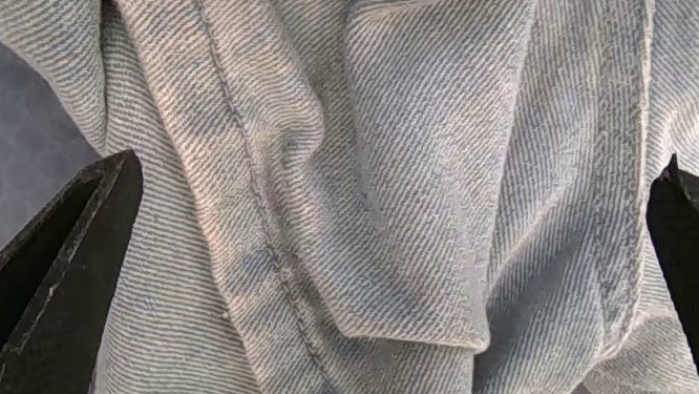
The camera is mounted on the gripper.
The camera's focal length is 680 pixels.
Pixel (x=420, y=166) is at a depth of 16.2 centimetres.
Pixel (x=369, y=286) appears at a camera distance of 16.6 centimetres.
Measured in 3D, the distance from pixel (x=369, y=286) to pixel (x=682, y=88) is 9.2 centimetres.
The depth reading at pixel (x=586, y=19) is 16.2 centimetres.
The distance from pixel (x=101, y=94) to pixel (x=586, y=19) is 11.3 centimetres.
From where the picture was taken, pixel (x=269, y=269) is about 16.6 centimetres away.
